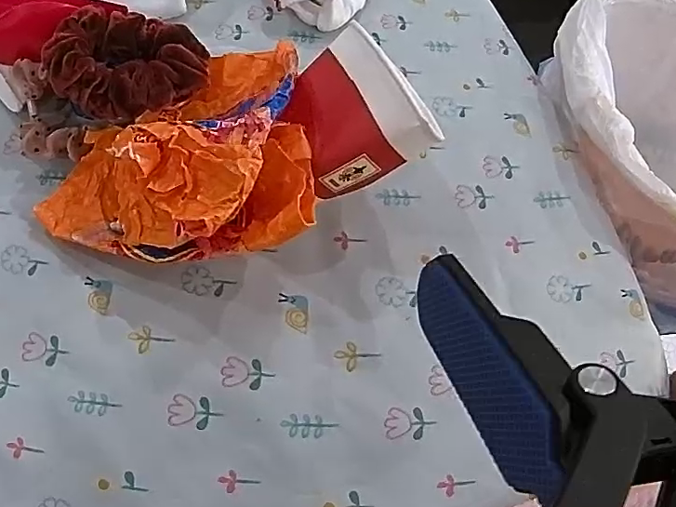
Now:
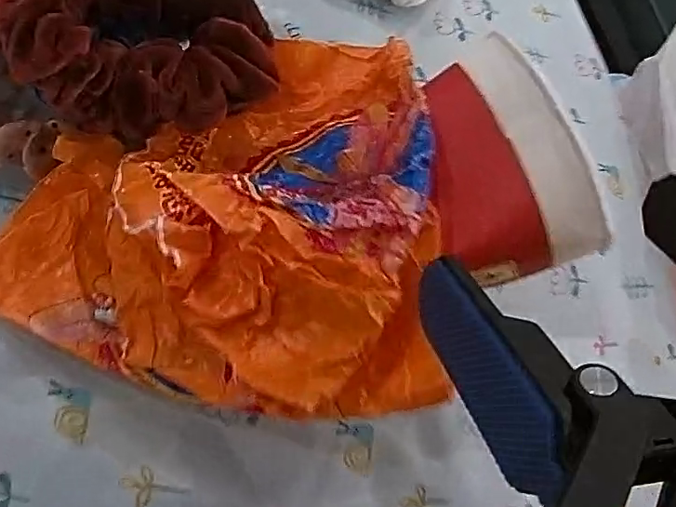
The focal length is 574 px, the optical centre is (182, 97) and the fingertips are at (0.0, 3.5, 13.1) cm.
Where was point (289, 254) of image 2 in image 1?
[195, 146]
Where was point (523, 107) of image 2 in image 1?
[366, 67]
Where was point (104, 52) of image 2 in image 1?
[103, 70]
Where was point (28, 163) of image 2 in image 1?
[71, 151]
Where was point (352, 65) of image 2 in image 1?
[261, 63]
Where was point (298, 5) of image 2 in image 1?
[248, 42]
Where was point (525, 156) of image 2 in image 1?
[367, 96]
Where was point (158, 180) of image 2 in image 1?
[134, 129]
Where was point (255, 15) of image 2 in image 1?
[193, 41]
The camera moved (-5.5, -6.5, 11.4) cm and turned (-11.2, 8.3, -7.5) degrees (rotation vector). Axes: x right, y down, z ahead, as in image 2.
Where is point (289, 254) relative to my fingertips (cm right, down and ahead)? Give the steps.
Same point in image 1: (195, 146)
Lens distortion: small
With the camera's turn undone = (195, 146) rotated by (11.2, -8.3, 7.5) degrees = (112, 29)
Disparity in y = 29 - 254 = -225 px
Pixels from centre = 29 - 97 = -68 px
Depth = (focal length * move down - pixels from centre * move ahead) / disparity = (574 * (-6.5) - (-68) * 11.4) / (-225) = (-3731 - (-775.2)) / (-225) = -2955.8 / (-225) = 13.1 cm
Right of the camera ~ 2.6 cm
Down from the camera ~ 3.8 cm
Offset = (right, down, depth) - fingertips = (2.6, 3.8, 13.1) - (0.0, 3.5, 13.1) = (2.6, 0.3, 0.0) cm
Between the fingers? maybe
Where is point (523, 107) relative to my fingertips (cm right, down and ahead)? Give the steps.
Same point in image 1: (366, 67)
Lens distortion: too large to triangulate
Estimated depth ~ 15.8 cm
Right of the camera ~ 10.7 cm
Down from the camera ~ 0.3 cm
Offset = (right, down, depth) - fingertips = (10.7, 0.3, 15.8) - (0.0, 3.5, 13.1) = (10.7, -3.2, 2.7) cm
Between the fingers? no
